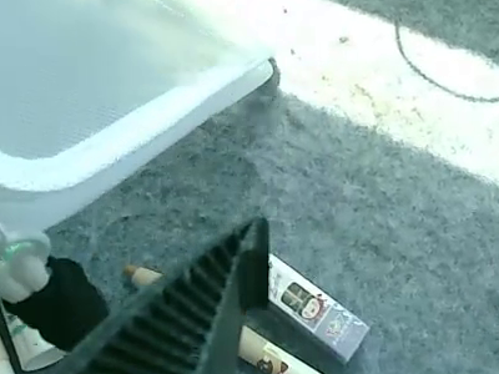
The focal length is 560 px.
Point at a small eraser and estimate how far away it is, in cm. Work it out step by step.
Pixel: (298, 299)
Endpoints: (296, 324), (321, 291)
Span in pixels = sqrt((321 - 296)^2 + (324 - 291)^2) = 41 px
Actual span ≈ 1.6 cm
Depth = focal length * actual span / span in pixels = 560 * 1.6 / 41 = 21.9 cm
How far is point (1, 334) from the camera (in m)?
0.22
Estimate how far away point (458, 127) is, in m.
0.30
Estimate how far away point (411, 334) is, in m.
0.24
